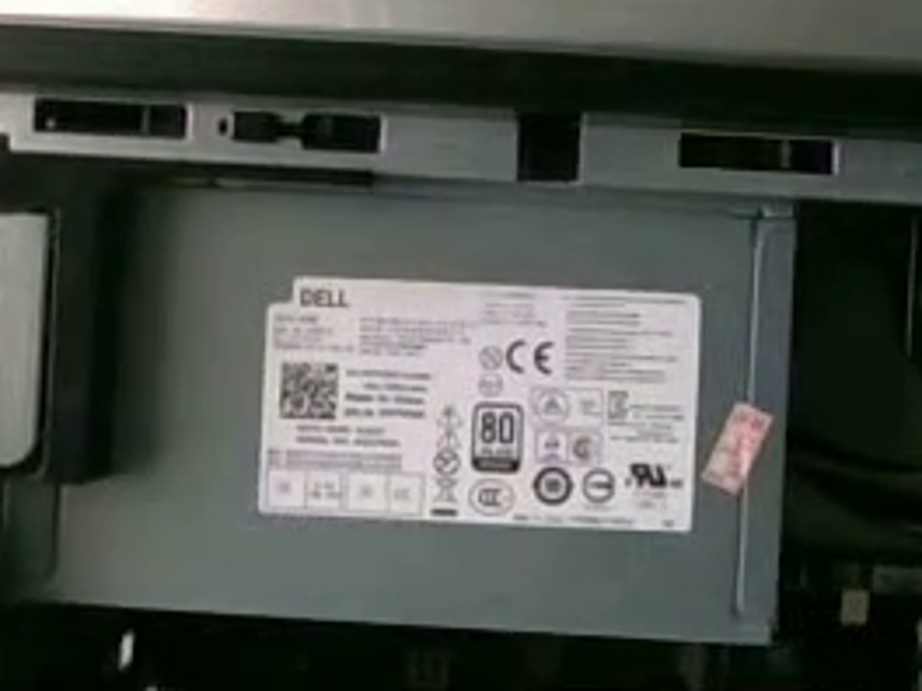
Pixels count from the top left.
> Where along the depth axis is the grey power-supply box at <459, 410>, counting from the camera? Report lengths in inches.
About 9.8in
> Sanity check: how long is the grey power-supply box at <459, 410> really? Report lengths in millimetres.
About 117mm
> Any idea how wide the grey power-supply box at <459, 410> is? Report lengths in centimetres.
About 7.7cm
